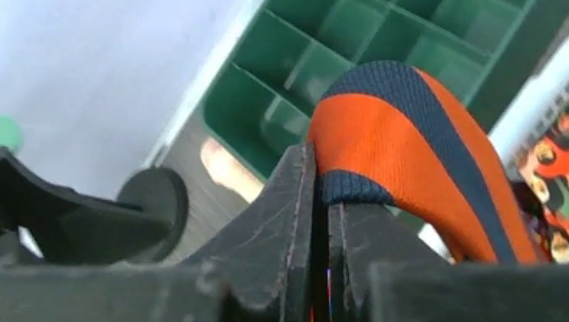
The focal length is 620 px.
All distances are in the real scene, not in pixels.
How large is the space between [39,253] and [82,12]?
33.2 cm

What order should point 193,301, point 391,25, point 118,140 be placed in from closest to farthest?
point 193,301, point 391,25, point 118,140

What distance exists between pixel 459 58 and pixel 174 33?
1.193 feet

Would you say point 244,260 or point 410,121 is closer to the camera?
point 244,260

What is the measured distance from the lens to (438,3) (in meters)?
0.554

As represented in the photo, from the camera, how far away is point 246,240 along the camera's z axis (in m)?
0.091

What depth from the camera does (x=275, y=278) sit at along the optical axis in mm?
76

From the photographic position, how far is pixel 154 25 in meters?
0.726

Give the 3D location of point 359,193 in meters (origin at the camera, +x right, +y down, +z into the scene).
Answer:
(0.013, 0.005, 0.109)

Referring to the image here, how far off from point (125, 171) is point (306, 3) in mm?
358

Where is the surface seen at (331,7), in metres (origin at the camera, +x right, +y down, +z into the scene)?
(0.048, -0.157, 0.623)

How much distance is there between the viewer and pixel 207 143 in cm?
63.8

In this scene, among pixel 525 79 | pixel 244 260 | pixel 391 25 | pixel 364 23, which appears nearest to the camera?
pixel 244 260

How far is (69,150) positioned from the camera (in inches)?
29.59

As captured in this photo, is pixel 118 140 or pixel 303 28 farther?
pixel 118 140

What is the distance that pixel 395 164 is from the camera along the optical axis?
11.8 cm

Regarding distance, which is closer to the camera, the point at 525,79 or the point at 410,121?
the point at 410,121

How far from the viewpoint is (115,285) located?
1.39 inches

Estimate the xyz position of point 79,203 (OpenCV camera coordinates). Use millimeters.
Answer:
(-129, 26, 410)

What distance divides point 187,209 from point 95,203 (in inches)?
10.66

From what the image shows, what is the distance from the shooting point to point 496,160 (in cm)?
13.9

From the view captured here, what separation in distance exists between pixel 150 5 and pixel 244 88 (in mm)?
185

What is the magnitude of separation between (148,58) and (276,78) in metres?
0.197
